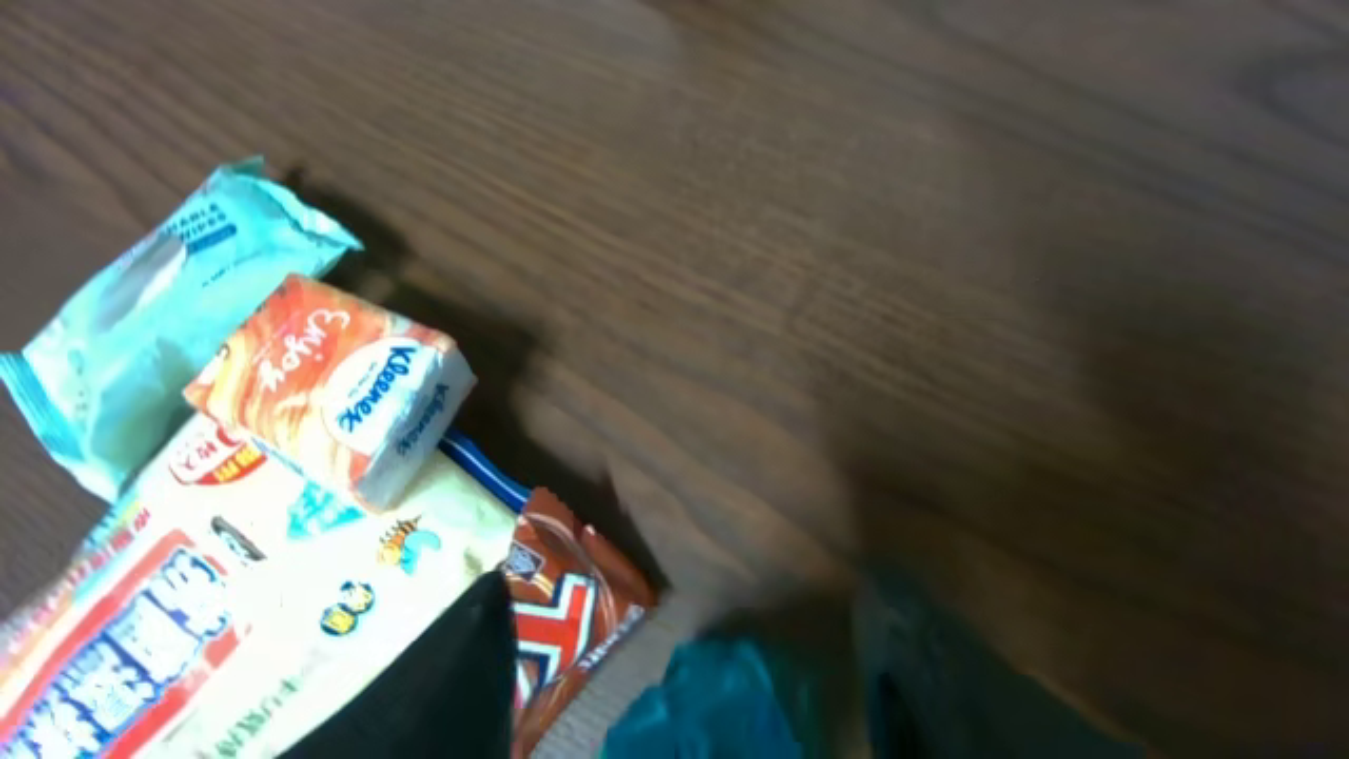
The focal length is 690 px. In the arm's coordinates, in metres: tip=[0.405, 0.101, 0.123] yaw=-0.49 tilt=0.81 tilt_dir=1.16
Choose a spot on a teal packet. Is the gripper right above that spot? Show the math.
Teal packet: pixel (100, 376)
Going straight down, the gripper lands at: (702, 641)
Gap right in the picture ≈ -0.198 m
Gap up in the picture ≈ 0.080 m
Picture right, in the arm's axes = (cos(yaw), sin(yaw)) = (cos(-0.49), sin(-0.49)) = (0.882, -0.471)
Picture up, in the arm's axes = (-sin(yaw), cos(yaw)) = (0.471, 0.882)
Move = gap right × picture right + gap up × picture up = -0.198 × (0.882, -0.471) + 0.080 × (0.471, 0.882) = (-0.137, 0.164) m
Goal = tip + move = (0.405, 0.101) + (-0.137, 0.164) = (0.268, 0.265) m
Distance to move = √((-0.137)² + 0.164²) = 0.214 m
Lined up (within 0.02 m)? 0.214 ≥ 0.02, so no
